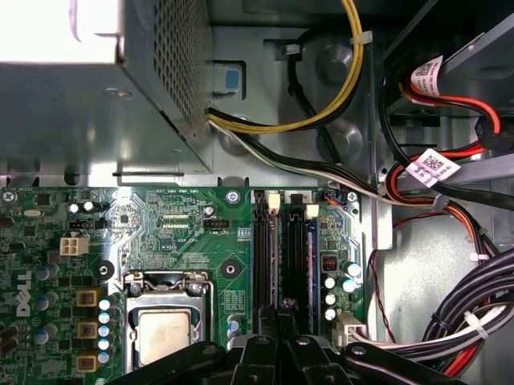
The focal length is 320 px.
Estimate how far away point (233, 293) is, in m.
0.190
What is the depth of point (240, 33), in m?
0.210
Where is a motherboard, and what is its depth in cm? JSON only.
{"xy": [120, 277], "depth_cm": 18.8}
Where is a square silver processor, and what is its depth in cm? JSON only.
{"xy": [163, 328], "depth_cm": 18.1}
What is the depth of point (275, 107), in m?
0.208
